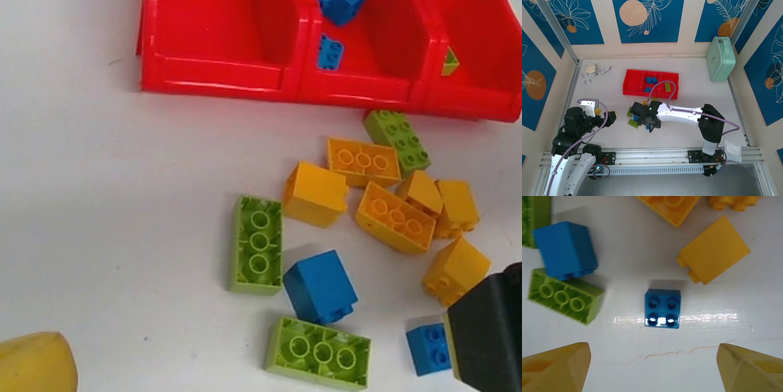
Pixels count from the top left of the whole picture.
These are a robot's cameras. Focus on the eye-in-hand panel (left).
[request] my fingertips and the larger blue brick seen at (320,286), less than 20 inches apart? (Y/N)
[reply] Y
